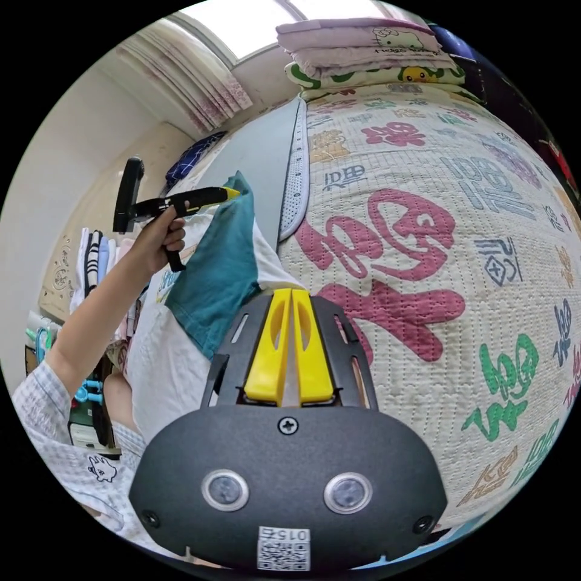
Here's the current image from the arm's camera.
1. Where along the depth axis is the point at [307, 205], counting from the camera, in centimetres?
The point at [307, 205] sits about 27.0cm away.
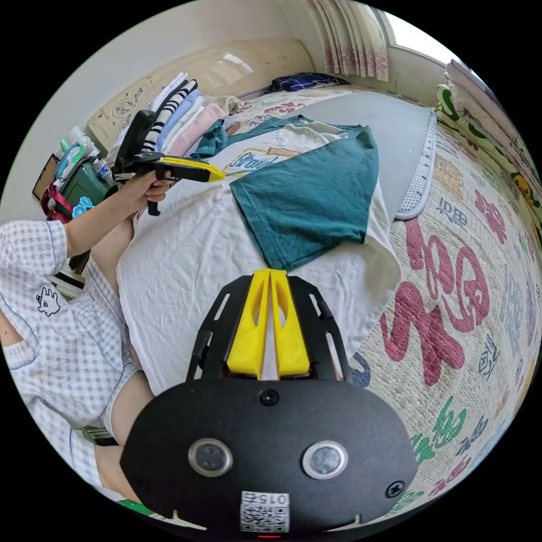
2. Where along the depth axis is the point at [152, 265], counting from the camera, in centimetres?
The point at [152, 265] sits about 28.8cm away.
